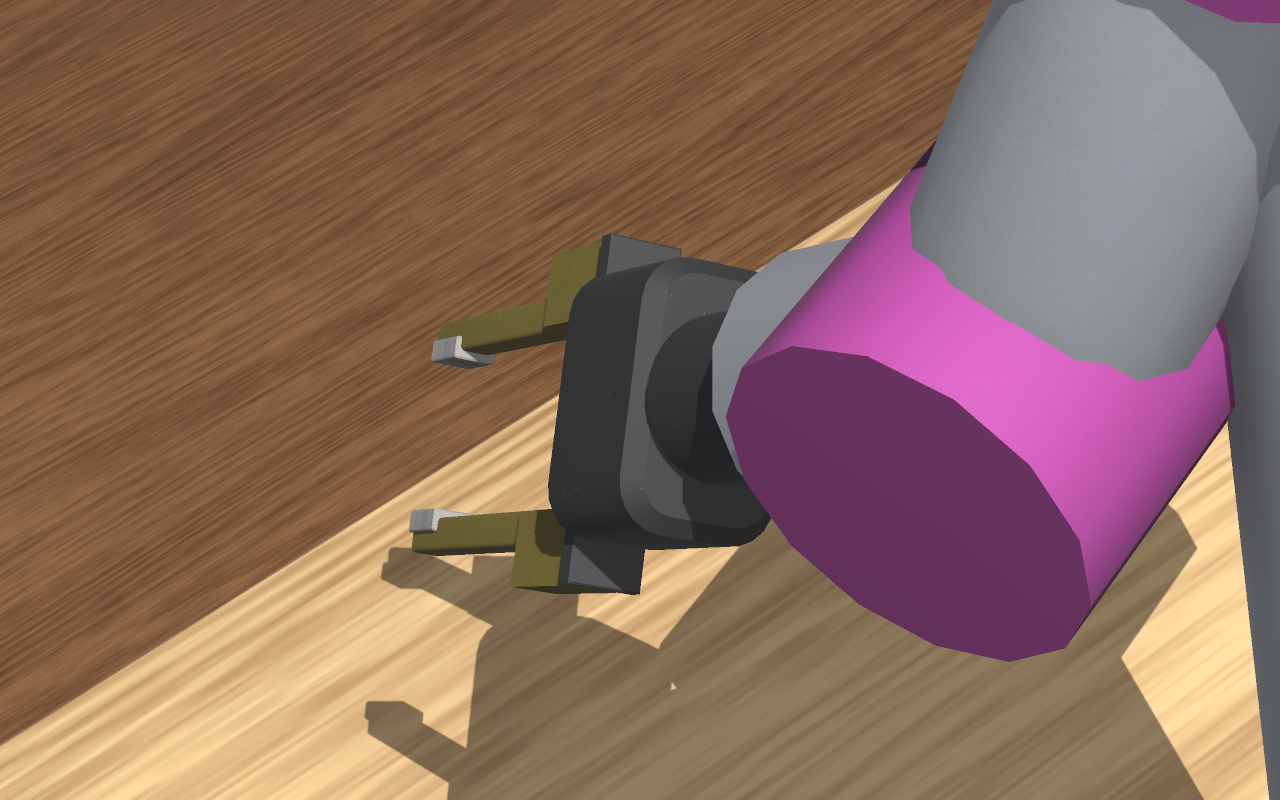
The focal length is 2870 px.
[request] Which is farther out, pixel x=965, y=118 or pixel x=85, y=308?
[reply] Pixel x=85, y=308.
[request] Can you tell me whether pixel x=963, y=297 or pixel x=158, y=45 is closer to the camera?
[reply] Pixel x=963, y=297.
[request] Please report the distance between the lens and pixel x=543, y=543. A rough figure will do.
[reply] 73 cm.
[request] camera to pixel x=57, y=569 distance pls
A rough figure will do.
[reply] 189 cm.
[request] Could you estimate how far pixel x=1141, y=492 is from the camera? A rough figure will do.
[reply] 53 cm.
